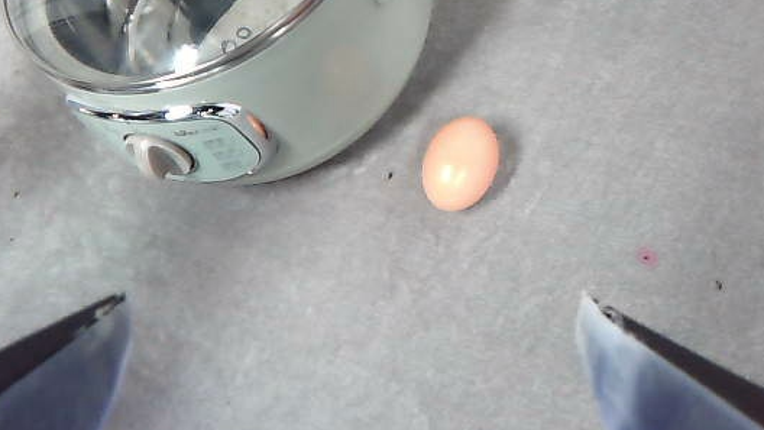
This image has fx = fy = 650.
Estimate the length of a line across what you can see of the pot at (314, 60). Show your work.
True span ≈ 25.1 cm
Edges: (5, 13), (430, 13)
Span in pixels = 430 - 5 = 425 px
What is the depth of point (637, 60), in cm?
40.0
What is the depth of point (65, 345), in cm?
10.1
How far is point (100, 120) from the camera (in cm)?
36.2
